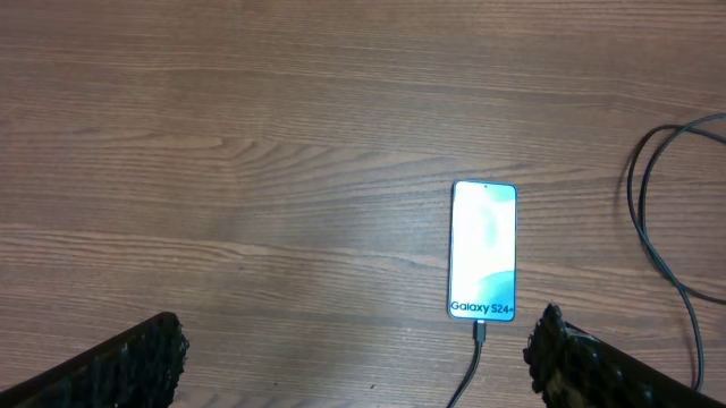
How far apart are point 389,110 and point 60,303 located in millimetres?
431

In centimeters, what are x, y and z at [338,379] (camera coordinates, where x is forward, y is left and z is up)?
(40.0, 2.8, -19.0)

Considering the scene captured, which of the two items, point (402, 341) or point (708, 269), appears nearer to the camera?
point (402, 341)

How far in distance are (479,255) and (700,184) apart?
0.303 m

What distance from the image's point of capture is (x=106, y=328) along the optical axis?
0.398m

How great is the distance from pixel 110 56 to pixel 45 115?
0.336 feet

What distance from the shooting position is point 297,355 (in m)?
0.402

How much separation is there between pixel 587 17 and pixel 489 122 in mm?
209

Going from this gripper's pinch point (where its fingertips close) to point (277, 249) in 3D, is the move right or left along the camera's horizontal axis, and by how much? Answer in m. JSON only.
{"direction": "left", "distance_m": 0.098}

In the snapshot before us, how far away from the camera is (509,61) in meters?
0.473

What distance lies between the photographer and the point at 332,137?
17.51 inches

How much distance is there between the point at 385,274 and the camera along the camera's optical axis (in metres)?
0.420

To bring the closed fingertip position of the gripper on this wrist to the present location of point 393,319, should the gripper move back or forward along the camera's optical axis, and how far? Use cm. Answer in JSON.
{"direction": "forward", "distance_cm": 31.8}

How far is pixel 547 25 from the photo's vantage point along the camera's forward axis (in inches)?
19.05

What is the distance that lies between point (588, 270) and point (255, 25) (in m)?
0.506

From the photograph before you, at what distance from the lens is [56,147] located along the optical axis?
428 millimetres

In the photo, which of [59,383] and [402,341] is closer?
[59,383]

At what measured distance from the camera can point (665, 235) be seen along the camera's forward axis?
44.3 cm

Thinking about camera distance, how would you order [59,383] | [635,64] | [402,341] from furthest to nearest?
[635,64] → [402,341] → [59,383]

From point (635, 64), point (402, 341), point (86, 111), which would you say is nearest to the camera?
point (402, 341)

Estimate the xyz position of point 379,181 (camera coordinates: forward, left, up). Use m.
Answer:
(0.438, -0.018, 0.027)

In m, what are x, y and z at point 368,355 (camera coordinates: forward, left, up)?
(0.406, -0.004, -0.166)

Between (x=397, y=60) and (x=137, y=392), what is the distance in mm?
455

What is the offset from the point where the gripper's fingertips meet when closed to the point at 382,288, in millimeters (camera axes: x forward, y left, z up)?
(323, -22, -61)

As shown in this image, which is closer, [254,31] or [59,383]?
[59,383]

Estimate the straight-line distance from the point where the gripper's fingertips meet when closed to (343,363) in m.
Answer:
0.339

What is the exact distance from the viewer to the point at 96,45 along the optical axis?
17.81 inches
